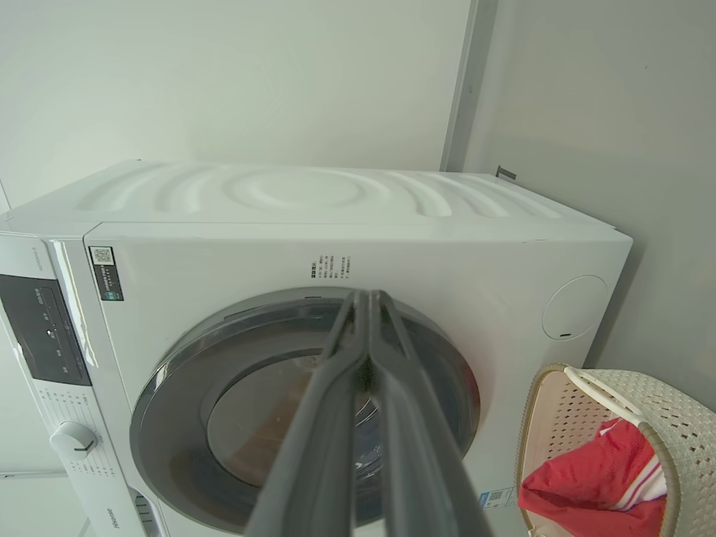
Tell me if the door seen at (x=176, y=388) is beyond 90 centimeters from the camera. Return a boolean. false
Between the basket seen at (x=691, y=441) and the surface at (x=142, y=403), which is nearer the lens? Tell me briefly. Going with the basket seen at (x=691, y=441).
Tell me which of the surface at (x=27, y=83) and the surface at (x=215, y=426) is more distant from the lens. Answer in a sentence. The surface at (x=27, y=83) lies farther out.
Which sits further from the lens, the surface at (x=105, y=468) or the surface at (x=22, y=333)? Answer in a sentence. The surface at (x=105, y=468) is further away.
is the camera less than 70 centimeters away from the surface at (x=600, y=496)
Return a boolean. true
